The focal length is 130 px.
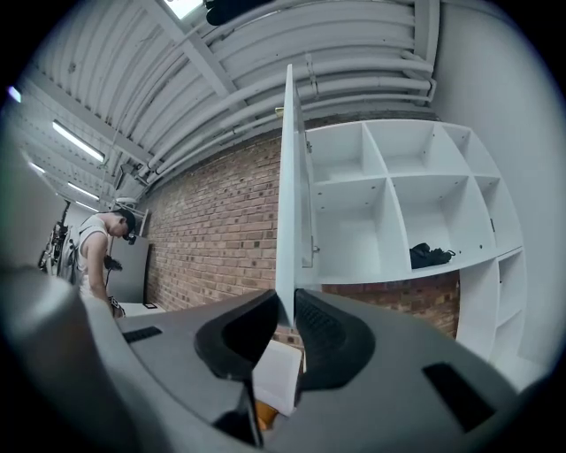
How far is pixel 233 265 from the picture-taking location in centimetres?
82.9

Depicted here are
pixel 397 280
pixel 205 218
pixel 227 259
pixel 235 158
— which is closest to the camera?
pixel 397 280

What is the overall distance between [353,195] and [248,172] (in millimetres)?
875

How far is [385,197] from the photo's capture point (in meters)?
0.406

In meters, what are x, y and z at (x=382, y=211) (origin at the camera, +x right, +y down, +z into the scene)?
(0.367, -0.050, 0.442)

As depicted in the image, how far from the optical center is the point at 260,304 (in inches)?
3.20

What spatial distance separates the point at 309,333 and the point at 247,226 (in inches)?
33.61

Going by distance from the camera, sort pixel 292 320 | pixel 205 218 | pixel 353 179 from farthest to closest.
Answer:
1. pixel 205 218
2. pixel 353 179
3. pixel 292 320

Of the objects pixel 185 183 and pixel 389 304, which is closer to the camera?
pixel 389 304

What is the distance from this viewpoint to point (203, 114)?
90.7cm

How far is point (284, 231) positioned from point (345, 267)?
521 millimetres

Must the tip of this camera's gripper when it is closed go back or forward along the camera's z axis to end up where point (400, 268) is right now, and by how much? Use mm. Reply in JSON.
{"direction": "forward", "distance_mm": 202}

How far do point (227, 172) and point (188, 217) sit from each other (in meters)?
0.607

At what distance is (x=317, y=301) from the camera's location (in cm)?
8.0

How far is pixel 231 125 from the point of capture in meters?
1.060

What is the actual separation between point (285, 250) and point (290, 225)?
0.92 inches

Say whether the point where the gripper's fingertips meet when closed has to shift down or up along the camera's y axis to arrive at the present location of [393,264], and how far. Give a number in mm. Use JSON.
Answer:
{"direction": "down", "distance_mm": 81}

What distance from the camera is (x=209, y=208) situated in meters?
1.100

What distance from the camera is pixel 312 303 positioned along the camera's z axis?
0.079 metres

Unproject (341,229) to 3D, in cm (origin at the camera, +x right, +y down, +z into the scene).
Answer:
(25.9, 2.5, 58.9)

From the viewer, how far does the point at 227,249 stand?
2.910 ft

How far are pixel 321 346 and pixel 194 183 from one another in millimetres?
1784

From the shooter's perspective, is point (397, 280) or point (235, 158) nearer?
point (397, 280)

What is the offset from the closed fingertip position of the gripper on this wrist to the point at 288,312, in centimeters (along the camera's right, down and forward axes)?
(1.0, 2.0, -0.7)

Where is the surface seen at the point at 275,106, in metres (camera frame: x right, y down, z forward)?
(-0.085, -0.990, 0.911)

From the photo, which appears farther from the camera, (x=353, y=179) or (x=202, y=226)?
(x=202, y=226)

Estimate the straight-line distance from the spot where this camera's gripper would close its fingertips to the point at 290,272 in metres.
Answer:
0.017
